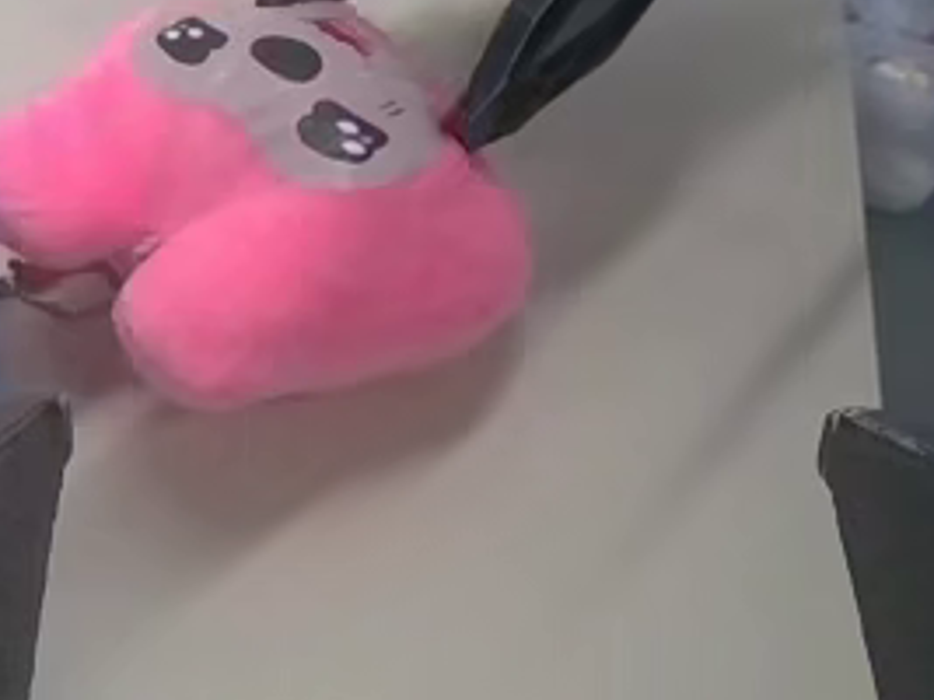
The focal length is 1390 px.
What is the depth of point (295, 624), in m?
0.235
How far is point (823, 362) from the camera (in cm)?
28.8
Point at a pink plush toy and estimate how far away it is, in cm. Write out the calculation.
Position in the image: (323, 243)
Edges: (112, 35), (380, 377)
Span in the image = sqrt((380 - 112)^2 + (377 - 35)^2) = 434 px
True span ≈ 8.1 cm
Distance from the camera = focal length * true span / span in the image = 1390 * 8.1 / 434 = 25.9 cm
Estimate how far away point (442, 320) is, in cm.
25.7
